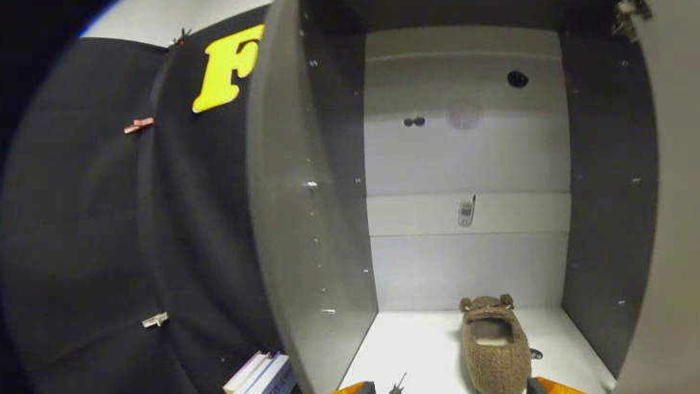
From where the picture was taken, the shoe cabinet at pixel x=311, y=214 is about 13.3 inches away.
The surface at x=466, y=301 has a depth from the camera of 18.2 inches.
Measured from the camera, the surface at x=217, y=156 is 31.9 inches away.
